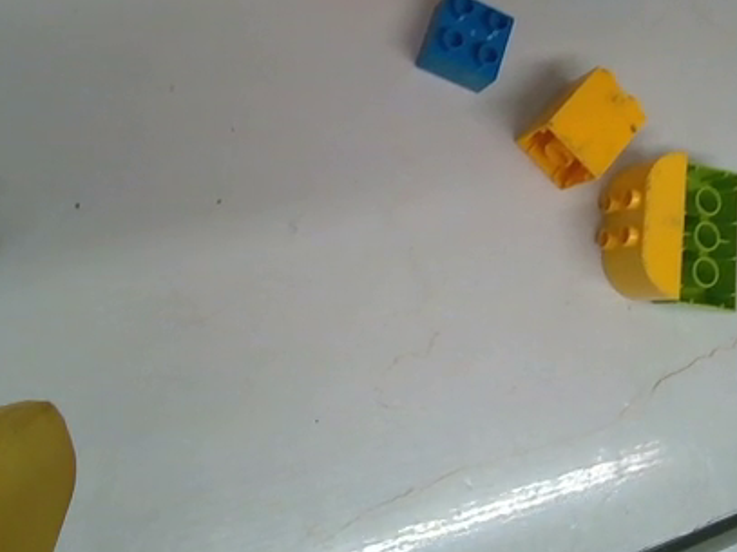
For the green brick at column 712, row 237 to have a larger x coordinate than the orange brick at column 580, row 123, which way must the x-axis increase across the image: right or left?
right
Which direction, right or left as seen in the image, should the orange brick at column 580, row 123 be nudged to get it farther from the small blue brick at column 466, row 38?
right
After a quarter turn to the right, which edge would the green brick at column 712, row 237 be closer to, the top or bottom?
bottom
If I want to set a napkin beside the small blue brick at column 466, row 38 on the side facing the rounded yellow brick at column 643, row 230, which side of the small blue brick at column 466, row 38 is that in the image, left or right?
right
